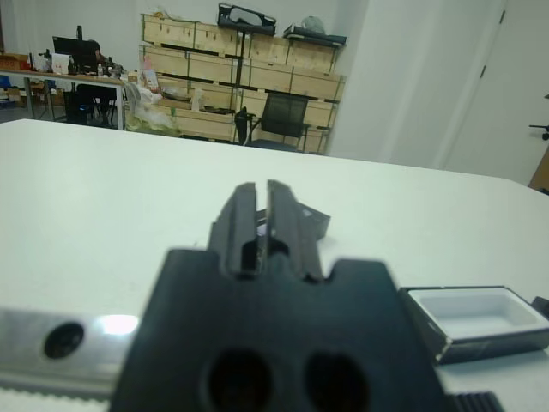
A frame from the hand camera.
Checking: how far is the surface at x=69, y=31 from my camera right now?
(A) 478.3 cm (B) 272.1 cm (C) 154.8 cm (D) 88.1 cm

(B)

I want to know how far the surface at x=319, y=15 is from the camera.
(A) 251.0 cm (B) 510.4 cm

(A)

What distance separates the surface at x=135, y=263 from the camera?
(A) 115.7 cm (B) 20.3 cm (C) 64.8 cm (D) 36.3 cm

(B)

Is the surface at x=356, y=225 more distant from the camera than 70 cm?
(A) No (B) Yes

(A)

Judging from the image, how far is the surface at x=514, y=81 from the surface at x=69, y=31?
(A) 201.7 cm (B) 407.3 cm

(B)

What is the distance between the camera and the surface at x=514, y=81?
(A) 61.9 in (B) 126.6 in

(A)

